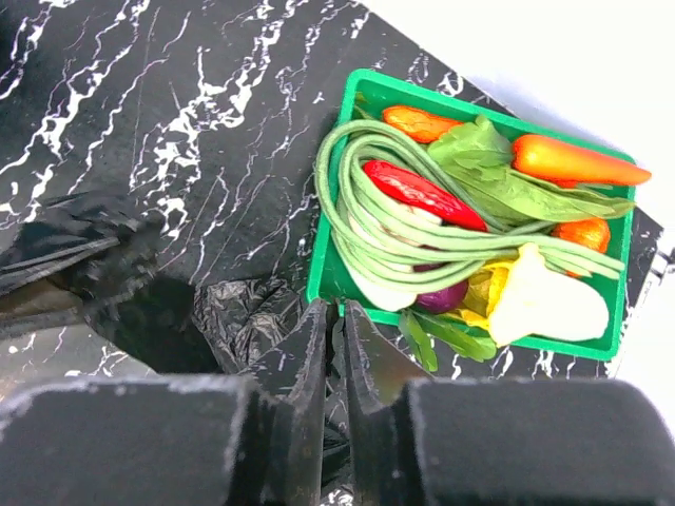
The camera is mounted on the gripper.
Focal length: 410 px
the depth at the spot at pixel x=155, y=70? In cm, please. Somewhere near 42.3cm.
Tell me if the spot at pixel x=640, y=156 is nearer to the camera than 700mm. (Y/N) Y
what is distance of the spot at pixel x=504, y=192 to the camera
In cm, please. 45.0cm from the camera.
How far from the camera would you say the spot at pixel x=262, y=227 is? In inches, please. Approximately 17.4in.
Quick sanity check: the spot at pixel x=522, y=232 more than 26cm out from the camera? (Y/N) Y
